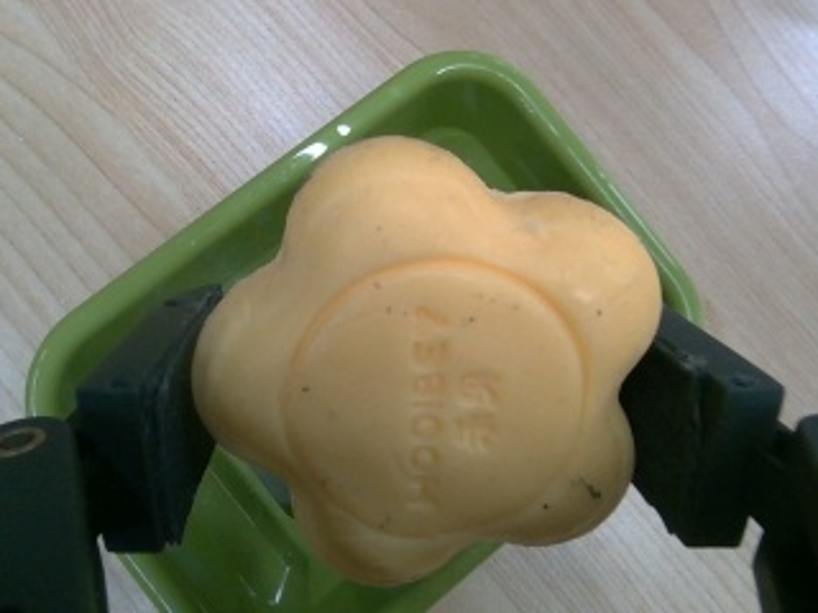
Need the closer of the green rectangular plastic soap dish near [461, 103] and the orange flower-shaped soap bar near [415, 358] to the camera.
The orange flower-shaped soap bar.
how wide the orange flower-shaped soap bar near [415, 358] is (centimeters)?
Roughly 5.8 cm.
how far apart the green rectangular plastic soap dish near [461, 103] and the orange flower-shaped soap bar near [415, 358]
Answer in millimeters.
Roughly 90 mm.
